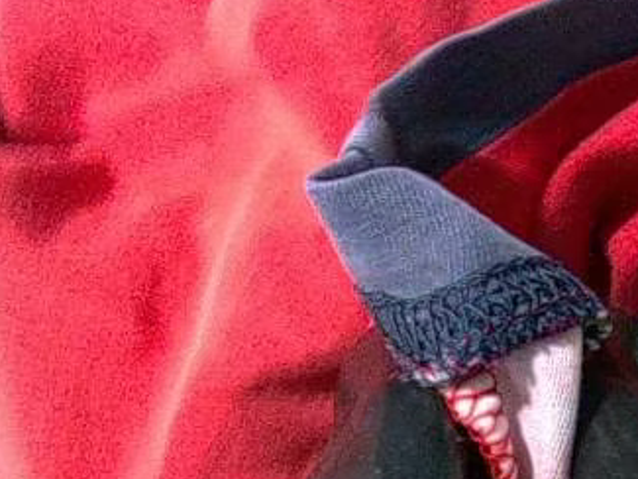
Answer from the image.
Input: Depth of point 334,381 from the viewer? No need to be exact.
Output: The z-distance from the camera to point 334,381 is 98 mm.
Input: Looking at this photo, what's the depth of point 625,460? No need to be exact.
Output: From where the picture was taken, point 625,460 is about 62 mm away.
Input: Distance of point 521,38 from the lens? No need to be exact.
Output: From where the picture was taken, point 521,38 is about 92 mm away.
